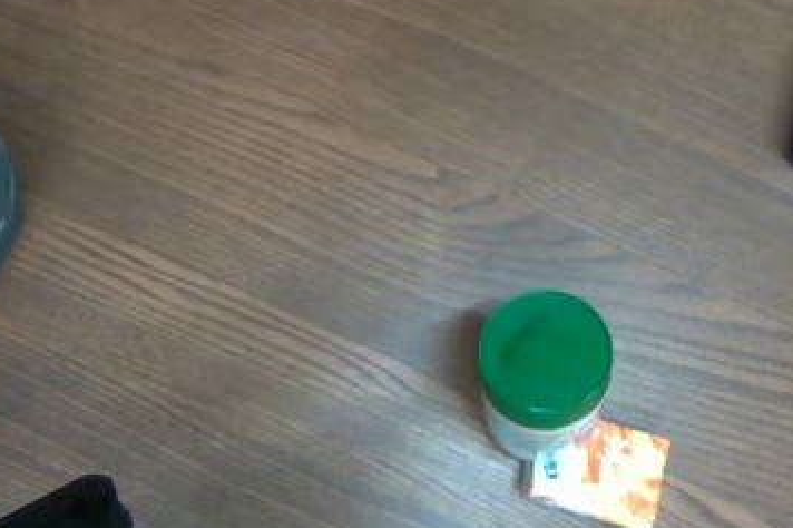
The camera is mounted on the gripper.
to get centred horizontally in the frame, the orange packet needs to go left.
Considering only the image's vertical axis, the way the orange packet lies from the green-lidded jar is down.
